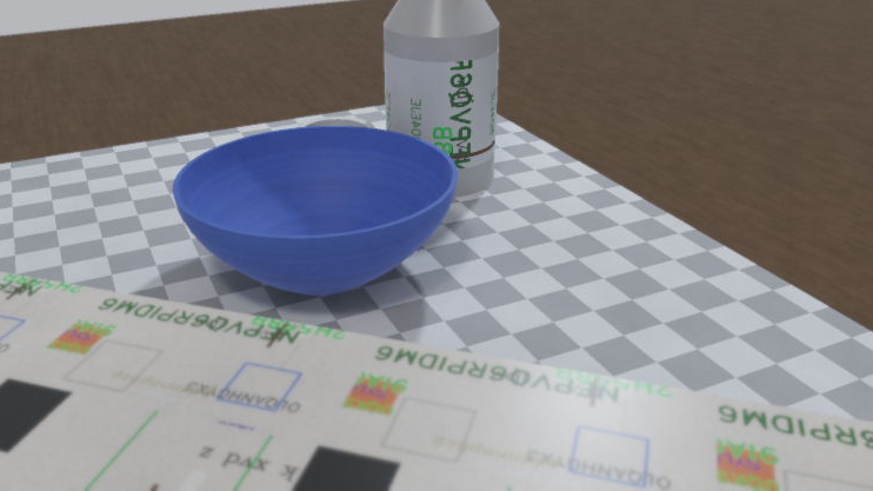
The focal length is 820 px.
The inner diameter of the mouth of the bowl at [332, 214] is 107 mm.
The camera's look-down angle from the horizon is 28°.
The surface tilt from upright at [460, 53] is 0°.
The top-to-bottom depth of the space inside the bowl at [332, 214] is 40 mm.
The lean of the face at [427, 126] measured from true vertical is 0°.
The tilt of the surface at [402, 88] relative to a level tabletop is 90°.
